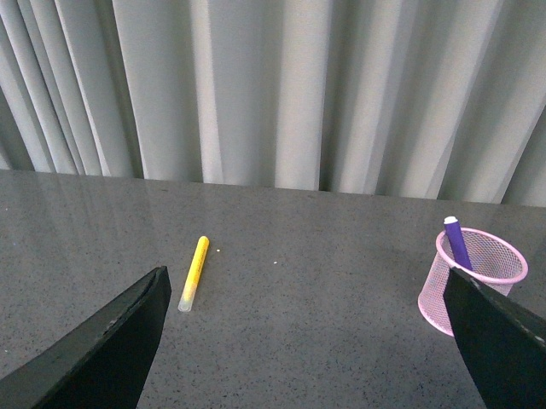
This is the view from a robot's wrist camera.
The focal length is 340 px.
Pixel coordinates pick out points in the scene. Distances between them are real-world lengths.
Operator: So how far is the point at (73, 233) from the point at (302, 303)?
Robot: roughly 37.0 cm
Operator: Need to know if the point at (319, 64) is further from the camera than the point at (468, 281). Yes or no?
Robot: yes
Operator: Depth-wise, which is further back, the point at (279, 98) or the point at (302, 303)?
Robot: the point at (279, 98)
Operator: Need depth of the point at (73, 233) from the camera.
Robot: roughly 52.5 cm
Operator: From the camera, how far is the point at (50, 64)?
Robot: roughly 54.4 cm
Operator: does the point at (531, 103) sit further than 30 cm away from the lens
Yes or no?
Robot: yes
